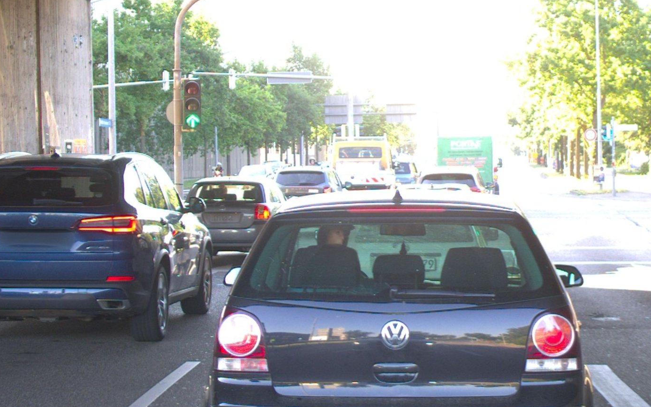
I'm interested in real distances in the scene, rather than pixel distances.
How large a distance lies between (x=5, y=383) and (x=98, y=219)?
219 cm

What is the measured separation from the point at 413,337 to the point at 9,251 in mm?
8487

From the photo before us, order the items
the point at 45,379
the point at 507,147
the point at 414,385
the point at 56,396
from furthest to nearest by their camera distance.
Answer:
the point at 507,147 > the point at 45,379 > the point at 56,396 > the point at 414,385

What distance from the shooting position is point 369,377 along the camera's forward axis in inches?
240

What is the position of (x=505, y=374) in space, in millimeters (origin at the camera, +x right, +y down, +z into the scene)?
(673, 634, 6034)

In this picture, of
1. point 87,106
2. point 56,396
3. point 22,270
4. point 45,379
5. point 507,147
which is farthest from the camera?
point 507,147

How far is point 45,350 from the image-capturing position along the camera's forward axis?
562 inches

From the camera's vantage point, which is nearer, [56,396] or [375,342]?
[375,342]

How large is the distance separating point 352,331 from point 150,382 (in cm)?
624

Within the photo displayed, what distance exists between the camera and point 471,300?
6.19m

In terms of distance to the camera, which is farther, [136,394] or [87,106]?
[87,106]

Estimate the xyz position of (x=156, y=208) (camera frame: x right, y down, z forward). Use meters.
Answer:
(-1.52, 0.04, 14.60)

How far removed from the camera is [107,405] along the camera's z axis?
10820 mm

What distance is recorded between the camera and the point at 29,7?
83.0ft

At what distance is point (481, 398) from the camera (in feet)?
19.9

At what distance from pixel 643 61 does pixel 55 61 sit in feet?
184

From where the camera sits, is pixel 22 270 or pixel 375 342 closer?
pixel 375 342

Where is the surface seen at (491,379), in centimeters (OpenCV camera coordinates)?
(62, 66, 606)

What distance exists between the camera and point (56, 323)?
47.2 feet

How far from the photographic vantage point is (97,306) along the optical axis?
13.8 metres

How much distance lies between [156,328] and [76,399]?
128 inches

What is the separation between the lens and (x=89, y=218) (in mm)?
13740

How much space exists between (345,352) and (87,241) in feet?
26.6
